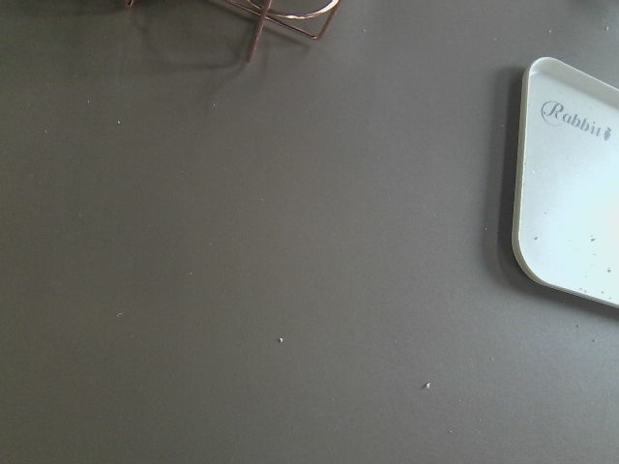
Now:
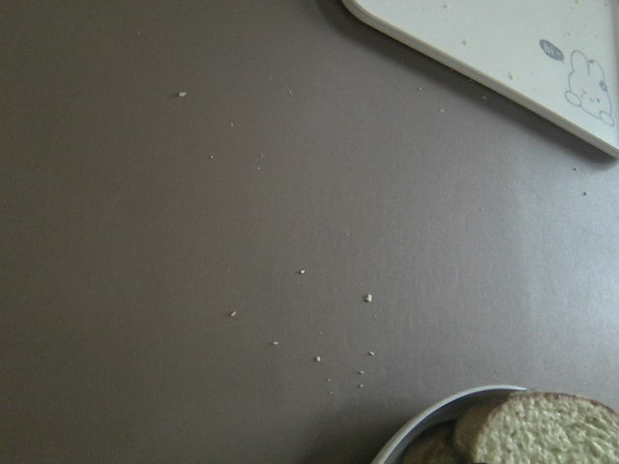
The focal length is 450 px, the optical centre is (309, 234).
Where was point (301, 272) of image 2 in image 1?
out of view
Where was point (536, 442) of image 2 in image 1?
out of view
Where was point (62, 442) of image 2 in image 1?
out of view
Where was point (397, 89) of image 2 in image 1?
[562, 343]
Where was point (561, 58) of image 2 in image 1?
out of view
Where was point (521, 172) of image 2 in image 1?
out of view
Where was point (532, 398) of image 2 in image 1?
out of view
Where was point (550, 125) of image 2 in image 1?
out of view
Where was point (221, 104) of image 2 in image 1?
[451, 397]
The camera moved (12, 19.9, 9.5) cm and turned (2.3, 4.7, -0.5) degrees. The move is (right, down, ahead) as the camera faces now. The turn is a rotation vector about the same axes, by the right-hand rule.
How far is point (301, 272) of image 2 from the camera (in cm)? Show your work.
In image 1: out of view, so can't triangulate
Depth ≈ 22.6 cm
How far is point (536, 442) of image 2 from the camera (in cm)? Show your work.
In image 1: out of view, so can't triangulate
Depth ≈ 20.0 cm
